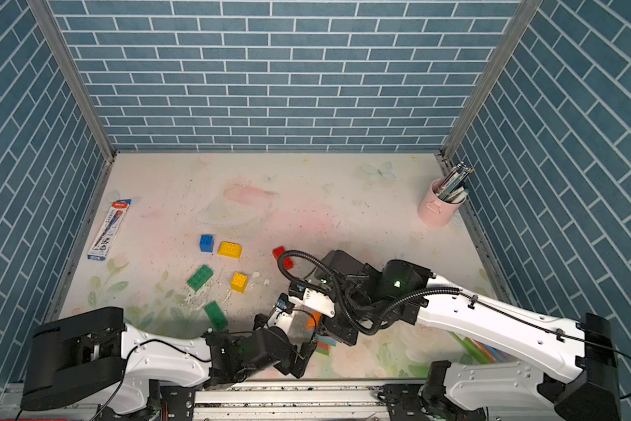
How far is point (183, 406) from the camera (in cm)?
75.0
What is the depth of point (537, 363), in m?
0.445
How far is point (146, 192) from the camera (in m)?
1.121
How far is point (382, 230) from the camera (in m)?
1.038
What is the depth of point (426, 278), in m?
0.514
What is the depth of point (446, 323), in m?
0.487
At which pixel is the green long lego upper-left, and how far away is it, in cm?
(199, 278), 92.8 cm
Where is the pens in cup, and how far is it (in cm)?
(452, 189), 98.7 cm
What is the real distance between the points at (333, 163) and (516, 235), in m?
0.554
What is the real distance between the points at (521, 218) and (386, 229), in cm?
33.4
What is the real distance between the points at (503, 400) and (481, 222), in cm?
66.9
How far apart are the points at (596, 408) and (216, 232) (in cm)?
83.1
